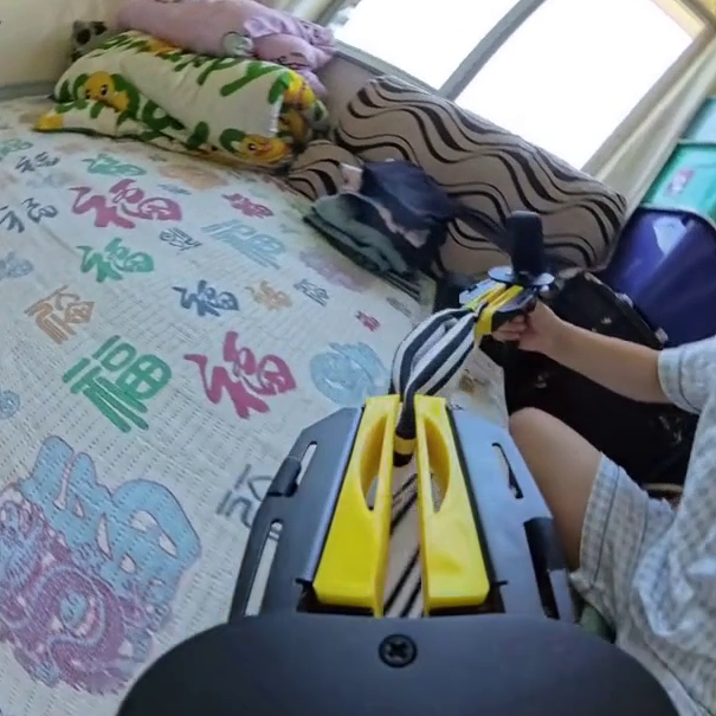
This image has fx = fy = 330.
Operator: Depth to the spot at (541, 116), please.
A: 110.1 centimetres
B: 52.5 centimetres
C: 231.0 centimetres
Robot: A
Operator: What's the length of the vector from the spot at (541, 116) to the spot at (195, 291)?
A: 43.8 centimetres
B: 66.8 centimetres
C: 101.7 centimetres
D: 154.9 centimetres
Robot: D
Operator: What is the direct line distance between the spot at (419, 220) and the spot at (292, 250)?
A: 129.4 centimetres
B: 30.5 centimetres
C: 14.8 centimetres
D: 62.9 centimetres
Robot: B
